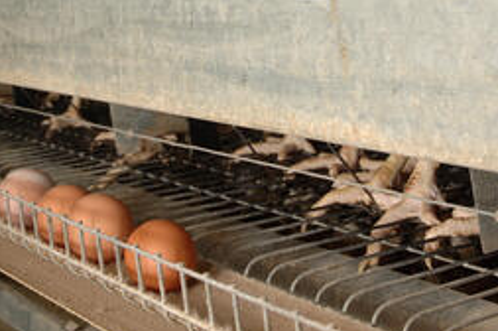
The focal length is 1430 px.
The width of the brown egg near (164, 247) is 0.049 m.
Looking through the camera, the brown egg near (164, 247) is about 1.009 m away.
